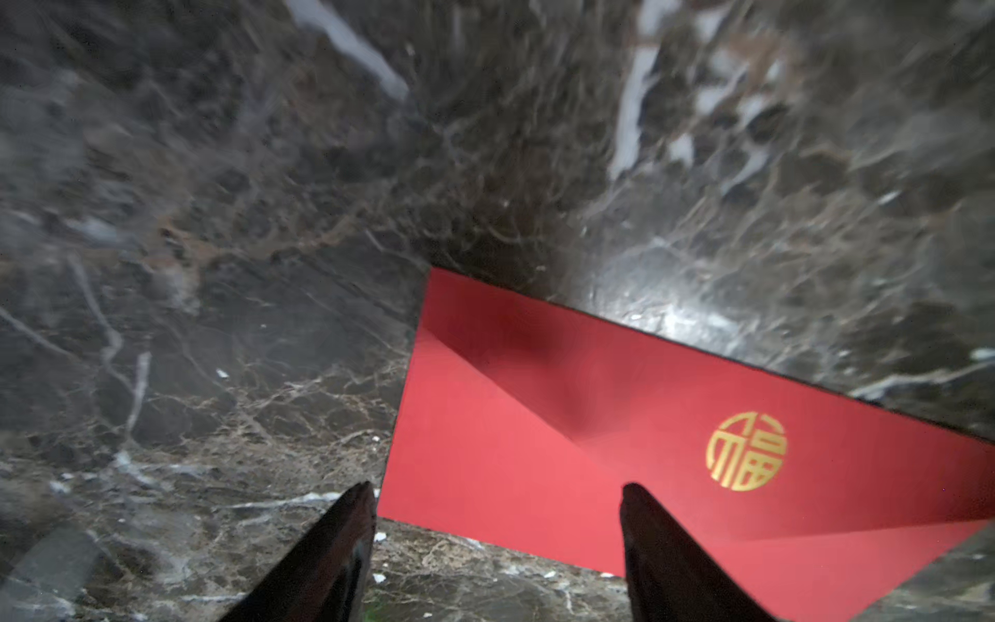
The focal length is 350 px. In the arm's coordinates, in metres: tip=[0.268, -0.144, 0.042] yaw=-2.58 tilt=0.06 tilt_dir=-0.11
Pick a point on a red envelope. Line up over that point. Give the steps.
Red envelope: pixel (824, 493)
Going straight down, the gripper lands at: (492, 425)
Error right in the picture ~ 0.114 m
Error up in the picture ~ -0.020 m
Picture right, in the arm's axes = (cos(yaw), sin(yaw)) = (cos(-2.58), sin(-2.58)) = (-0.846, -0.533)
Picture up, in the arm's axes = (-sin(yaw), cos(yaw)) = (0.533, -0.846)
Move = error right * picture right + error up * picture up = 0.114 * (-0.846, -0.533) + (-0.020) * (0.533, -0.846) = (-0.107, -0.044) m
Goal = tip + move = (0.268, -0.144) + (-0.107, -0.044) = (0.161, -0.188) m
Length of the move = sqrt((-0.107)**2 + (-0.044)**2) = 0.116 m
Lined up to begin with (within 0.02 m)? 0.116 >= 0.02, so no
